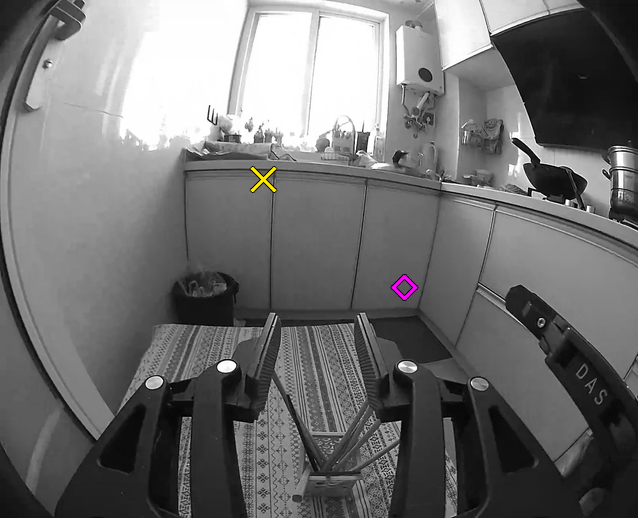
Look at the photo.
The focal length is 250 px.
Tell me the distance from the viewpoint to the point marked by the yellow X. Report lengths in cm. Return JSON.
{"estimate_cm": 95.3}

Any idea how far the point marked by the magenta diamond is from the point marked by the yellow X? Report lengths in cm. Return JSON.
{"estimate_cm": 86.6}

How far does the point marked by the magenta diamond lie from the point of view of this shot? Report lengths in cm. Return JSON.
{"estimate_cm": 122.3}

